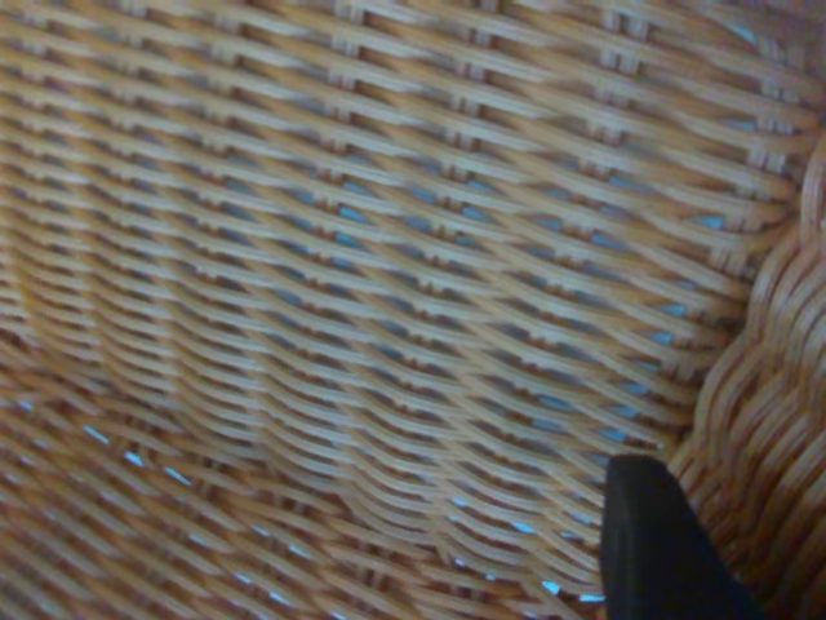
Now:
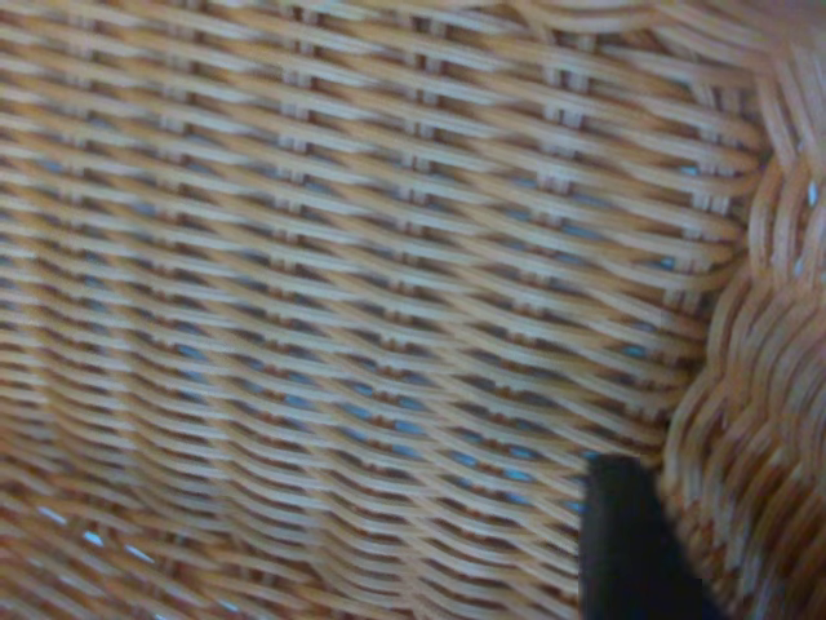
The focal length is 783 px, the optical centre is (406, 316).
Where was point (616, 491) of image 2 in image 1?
on the gripper
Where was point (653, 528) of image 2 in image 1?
on the gripper
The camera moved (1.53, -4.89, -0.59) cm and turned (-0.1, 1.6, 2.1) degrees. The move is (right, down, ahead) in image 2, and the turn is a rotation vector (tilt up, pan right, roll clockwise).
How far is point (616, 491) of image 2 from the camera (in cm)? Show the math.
Same point in image 1: it moves with the camera, so can't triangulate
Estimated depth ~ 11.5 cm
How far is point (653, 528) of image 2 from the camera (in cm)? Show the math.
Same point in image 1: it moves with the camera, so can't triangulate
Estimated depth ~ 10.0 cm
